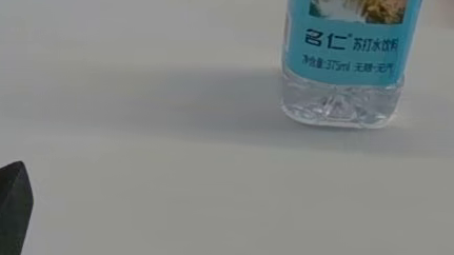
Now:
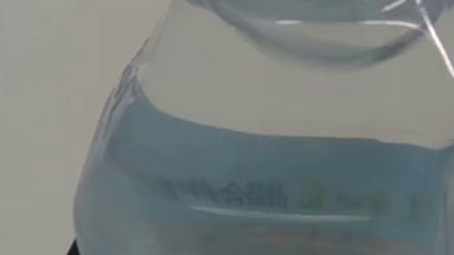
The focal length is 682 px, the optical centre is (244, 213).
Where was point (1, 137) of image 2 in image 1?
out of view
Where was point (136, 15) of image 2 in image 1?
out of view
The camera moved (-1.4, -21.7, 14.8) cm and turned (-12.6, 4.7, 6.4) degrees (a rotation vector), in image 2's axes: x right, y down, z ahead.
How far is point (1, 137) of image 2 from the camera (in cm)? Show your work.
Match in image 1: out of view, so can't triangulate
Depth ≈ 25.6 cm
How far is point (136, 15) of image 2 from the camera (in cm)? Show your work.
Match in image 1: out of view, so can't triangulate
Depth ≈ 30.4 cm
